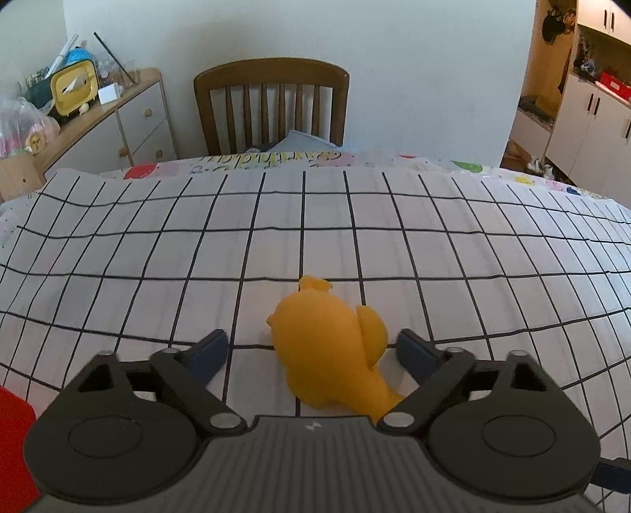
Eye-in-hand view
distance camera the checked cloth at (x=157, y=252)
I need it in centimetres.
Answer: About 20.7 cm.
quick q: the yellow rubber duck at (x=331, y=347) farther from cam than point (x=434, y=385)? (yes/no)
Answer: Yes.
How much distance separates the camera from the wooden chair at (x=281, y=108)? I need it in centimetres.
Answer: About 79.3 cm.
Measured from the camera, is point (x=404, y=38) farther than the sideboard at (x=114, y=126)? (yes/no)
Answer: Yes.
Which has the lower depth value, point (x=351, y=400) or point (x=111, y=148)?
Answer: Point (x=351, y=400).
